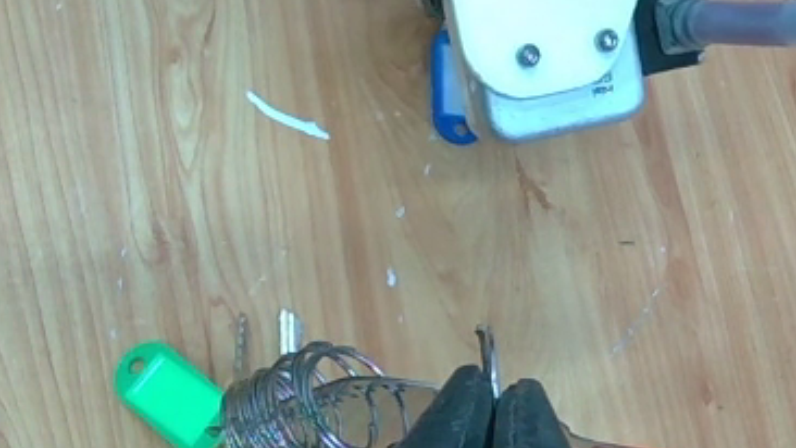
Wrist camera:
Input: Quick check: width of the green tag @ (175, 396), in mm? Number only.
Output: 22
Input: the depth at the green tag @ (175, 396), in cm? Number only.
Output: 29.4
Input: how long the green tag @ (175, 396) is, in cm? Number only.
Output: 4.1
